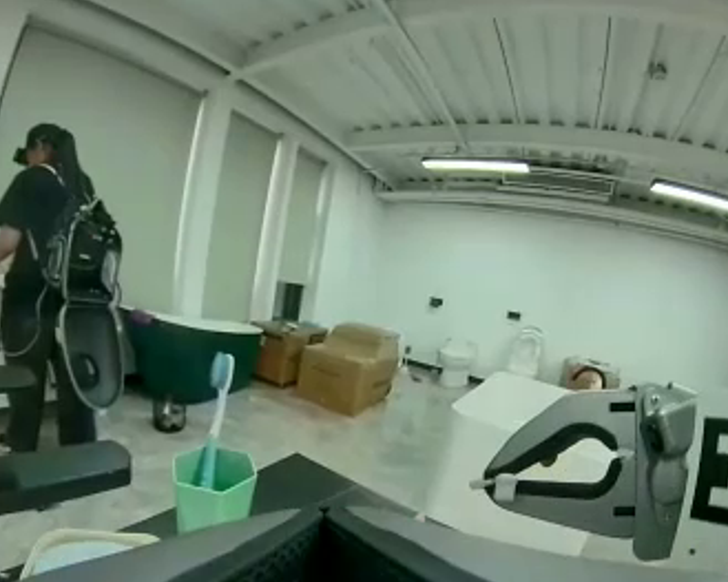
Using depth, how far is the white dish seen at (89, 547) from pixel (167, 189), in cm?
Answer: 293.1 centimetres
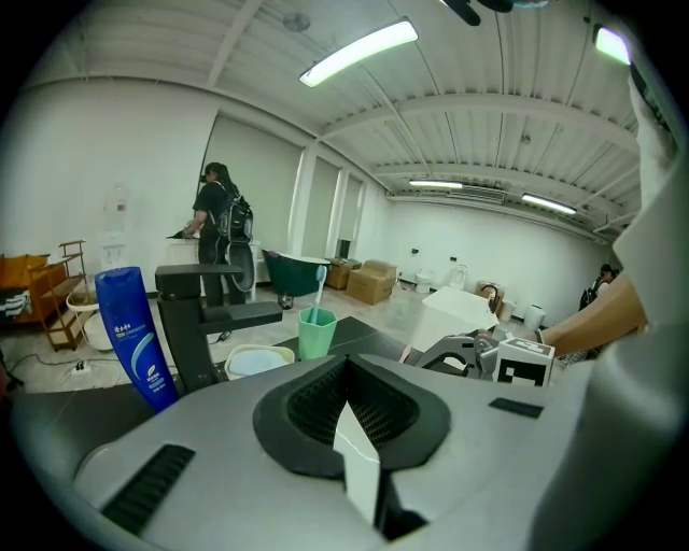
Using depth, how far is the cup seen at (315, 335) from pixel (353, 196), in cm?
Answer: 417.9 centimetres
